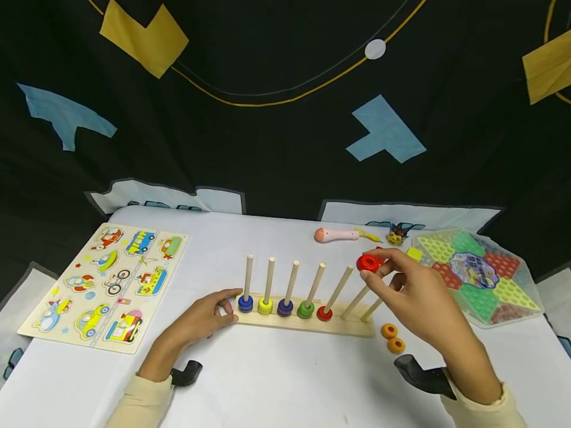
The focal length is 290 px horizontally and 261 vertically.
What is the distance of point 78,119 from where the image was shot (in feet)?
1.61

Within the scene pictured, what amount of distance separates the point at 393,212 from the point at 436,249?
137 mm

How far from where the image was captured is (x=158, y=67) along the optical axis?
455 millimetres

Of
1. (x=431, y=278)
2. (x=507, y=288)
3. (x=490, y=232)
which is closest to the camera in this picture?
(x=431, y=278)

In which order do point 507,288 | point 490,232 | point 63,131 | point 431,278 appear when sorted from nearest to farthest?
point 431,278 < point 63,131 < point 507,288 < point 490,232

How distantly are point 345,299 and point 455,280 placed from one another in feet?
0.84

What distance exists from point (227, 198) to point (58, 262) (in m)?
0.39

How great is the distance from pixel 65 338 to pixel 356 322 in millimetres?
538

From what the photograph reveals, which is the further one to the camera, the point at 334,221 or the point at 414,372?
the point at 334,221

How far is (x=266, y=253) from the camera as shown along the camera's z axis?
0.69 m

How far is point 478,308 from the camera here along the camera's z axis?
24.58 inches

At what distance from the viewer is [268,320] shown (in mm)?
557

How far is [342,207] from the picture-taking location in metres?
0.75

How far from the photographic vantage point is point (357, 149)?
562mm

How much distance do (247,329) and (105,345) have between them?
0.25 m

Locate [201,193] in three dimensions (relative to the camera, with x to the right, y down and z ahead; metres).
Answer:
(-0.214, -0.057, 0.717)

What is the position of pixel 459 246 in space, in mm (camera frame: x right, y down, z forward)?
(426, 88, 742)

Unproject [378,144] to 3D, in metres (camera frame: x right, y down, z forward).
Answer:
(0.170, -0.142, 0.545)

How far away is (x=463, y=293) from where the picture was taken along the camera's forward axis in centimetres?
64.4

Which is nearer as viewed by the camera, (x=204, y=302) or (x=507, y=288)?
(x=204, y=302)

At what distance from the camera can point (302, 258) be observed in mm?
711

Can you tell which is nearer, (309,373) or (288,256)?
(309,373)

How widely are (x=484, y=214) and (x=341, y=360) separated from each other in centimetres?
53.4
